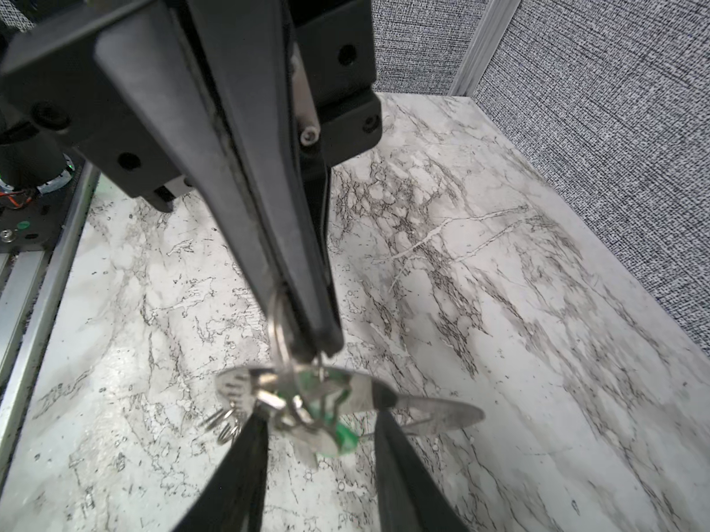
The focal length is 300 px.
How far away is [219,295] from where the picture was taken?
0.294 m

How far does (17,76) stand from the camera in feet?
0.194

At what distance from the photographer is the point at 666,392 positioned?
1.207 feet

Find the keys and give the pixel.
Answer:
(310, 438)

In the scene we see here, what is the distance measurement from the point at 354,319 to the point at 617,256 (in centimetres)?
46.1

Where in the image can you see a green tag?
[342, 435]

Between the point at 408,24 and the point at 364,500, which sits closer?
the point at 364,500

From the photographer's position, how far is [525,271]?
0.424m

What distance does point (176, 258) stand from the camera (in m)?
0.305

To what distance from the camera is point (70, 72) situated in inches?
2.48

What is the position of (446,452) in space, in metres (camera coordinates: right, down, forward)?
(0.077, 0.150, 0.272)

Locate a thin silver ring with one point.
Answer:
(278,322)

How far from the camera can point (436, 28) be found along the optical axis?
64.2 cm

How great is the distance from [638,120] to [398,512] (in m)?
0.634

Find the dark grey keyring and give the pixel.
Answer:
(430, 410)

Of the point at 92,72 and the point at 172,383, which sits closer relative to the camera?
the point at 92,72

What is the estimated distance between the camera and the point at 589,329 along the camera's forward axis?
392 mm

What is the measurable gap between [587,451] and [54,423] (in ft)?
1.483

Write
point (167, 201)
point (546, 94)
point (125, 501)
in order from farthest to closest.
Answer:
1. point (546, 94)
2. point (125, 501)
3. point (167, 201)

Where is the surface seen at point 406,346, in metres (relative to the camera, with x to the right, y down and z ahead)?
(0.051, 0.077, 0.317)

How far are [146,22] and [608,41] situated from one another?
2.251 ft
